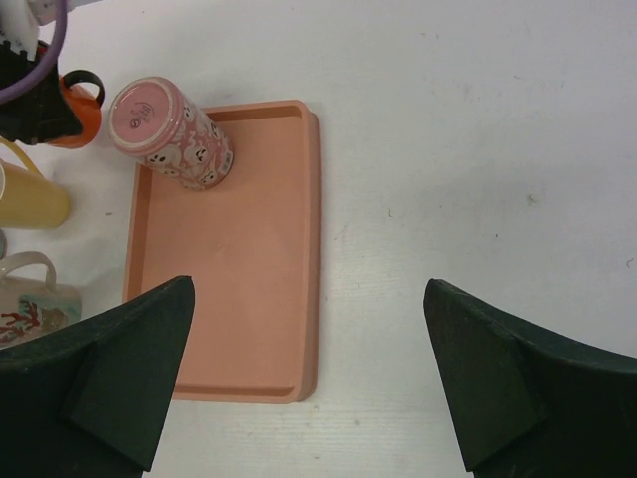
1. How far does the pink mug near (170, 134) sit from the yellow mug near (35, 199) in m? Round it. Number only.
0.26
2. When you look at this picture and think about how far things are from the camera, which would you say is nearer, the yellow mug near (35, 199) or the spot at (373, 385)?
spot at (373, 385)
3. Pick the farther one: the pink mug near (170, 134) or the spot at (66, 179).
spot at (66, 179)
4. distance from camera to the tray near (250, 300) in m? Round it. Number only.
0.44
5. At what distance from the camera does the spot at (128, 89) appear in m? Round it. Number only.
0.39
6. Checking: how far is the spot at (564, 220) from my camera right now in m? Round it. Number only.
0.39
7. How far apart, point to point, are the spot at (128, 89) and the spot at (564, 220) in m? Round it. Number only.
0.46
